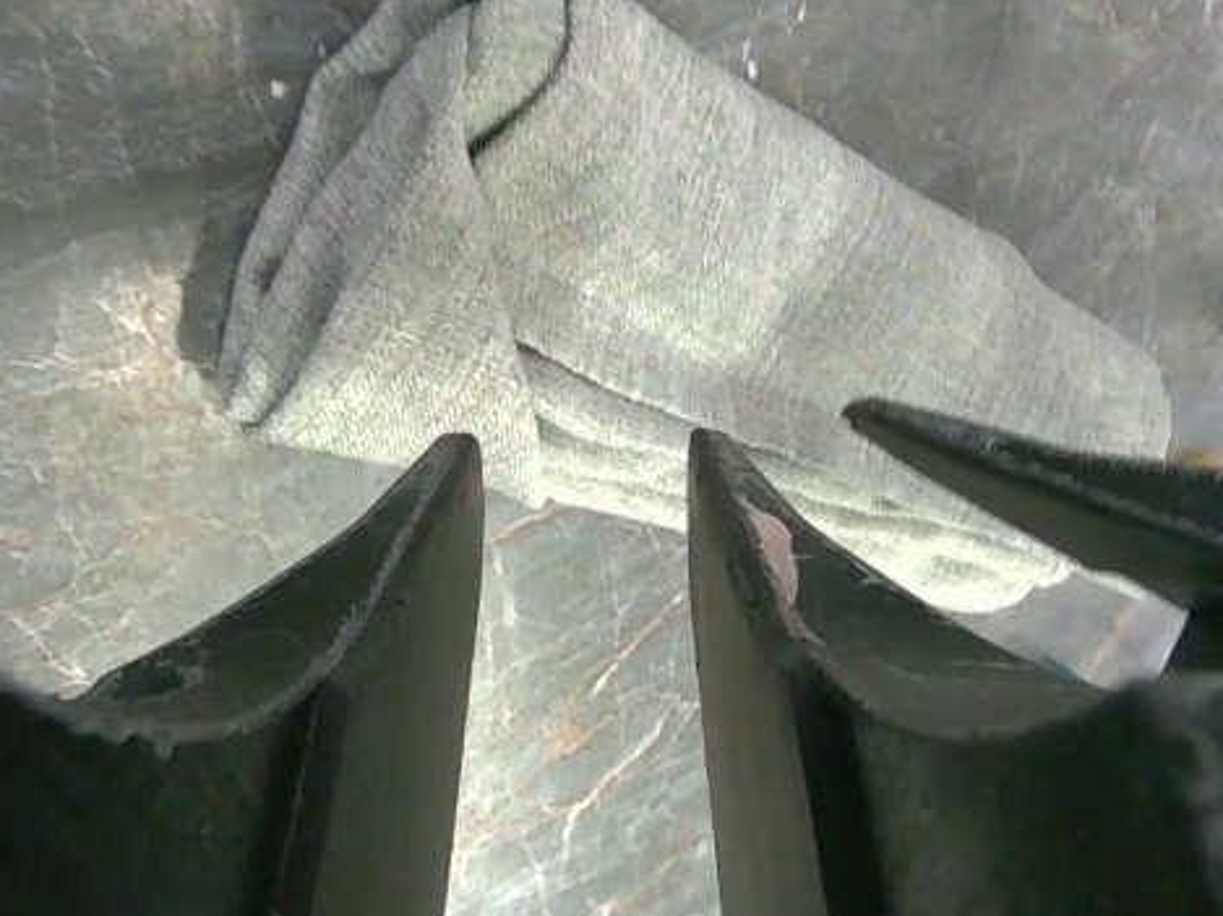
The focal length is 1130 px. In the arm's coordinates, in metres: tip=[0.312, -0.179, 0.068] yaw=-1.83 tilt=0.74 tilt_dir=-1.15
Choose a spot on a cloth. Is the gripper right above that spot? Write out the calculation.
Cloth: pixel (580, 262)
Going straight down, the gripper lands at: (443, 349)
Gap right in the image ≈ 0.031 m
Gap up in the image ≈ 0.005 m
Image right, in the arm's axes = (cos(yaw), sin(yaw)) = (cos(-1.83), sin(-1.83)) = (-0.256, -0.967)
Image up, in the arm's axes = (-sin(yaw), cos(yaw)) = (0.967, -0.256)
Move = gap right × image right + gap up × image up = 0.031 × (-0.256, -0.967) + 0.005 × (0.967, -0.256) = (-0.003, -0.031) m
New position = tip + move = (0.312, -0.179) + (-0.003, -0.031) = (0.309, -0.210) m
Distance to move = √((-0.003)² + (-0.031)²) = 0.031 m
Lined up (within 0.02 m)? 0.031 ≥ 0.02, so no
